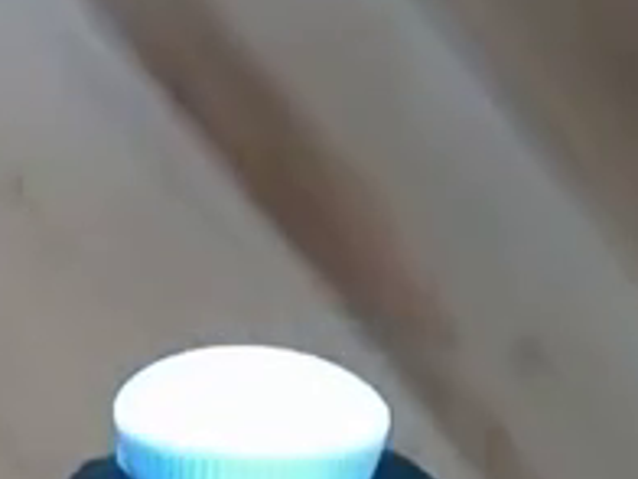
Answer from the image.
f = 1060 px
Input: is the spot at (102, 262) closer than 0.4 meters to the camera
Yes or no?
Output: yes
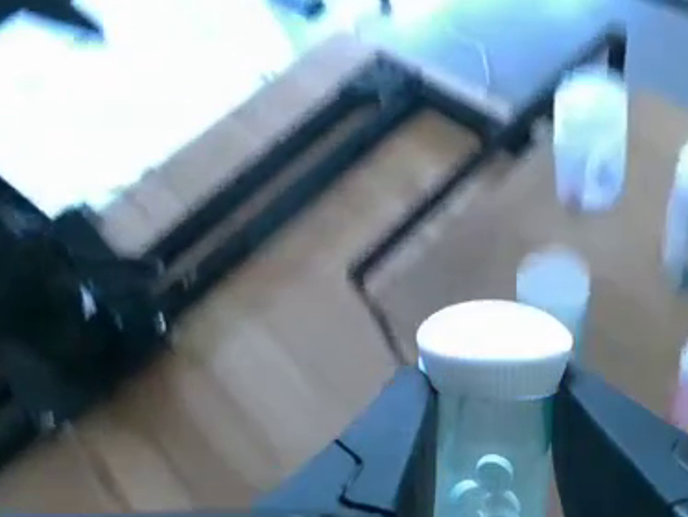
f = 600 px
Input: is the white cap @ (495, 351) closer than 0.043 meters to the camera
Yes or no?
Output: no
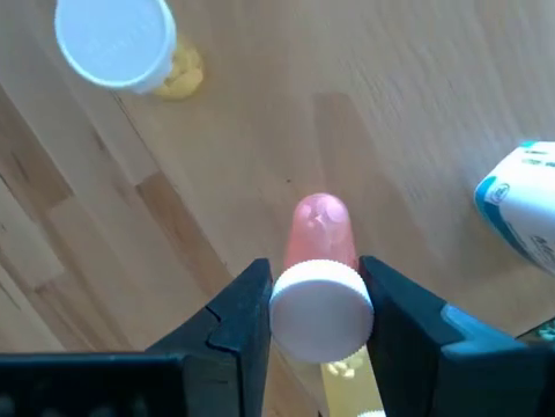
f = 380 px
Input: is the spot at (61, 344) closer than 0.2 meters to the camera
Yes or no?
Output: no
